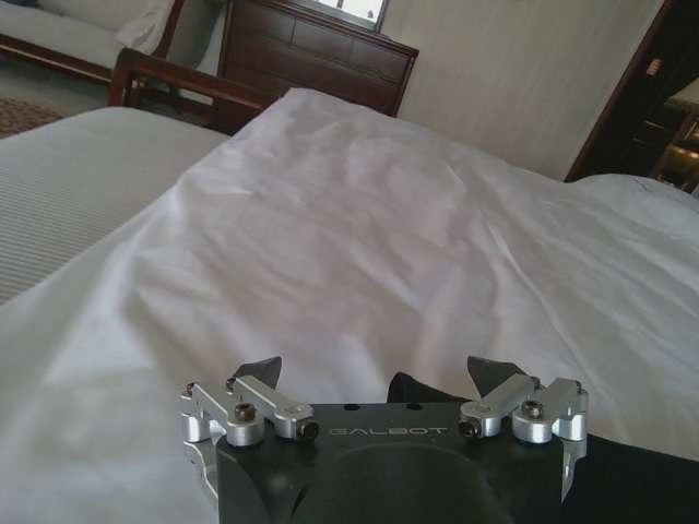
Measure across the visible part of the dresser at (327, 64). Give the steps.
Actual span ~ 113.3 cm
Edges: (225, 28), (403, 91)
Span in pixels = sqrt((403 - 225)**2 + (91 - 28)**2) = 189 px
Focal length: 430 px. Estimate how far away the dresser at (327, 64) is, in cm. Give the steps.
Distance = focal length * actual span / span in pixels = 430 * 113.3 / 189 = 257.8 cm
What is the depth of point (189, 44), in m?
2.533
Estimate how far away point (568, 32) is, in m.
3.012
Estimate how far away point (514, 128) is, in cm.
331.1
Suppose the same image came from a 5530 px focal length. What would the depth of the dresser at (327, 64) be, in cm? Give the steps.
Distance = focal length * actual span / span in pixels = 5530 * 113.3 / 189 = 3315.1 cm
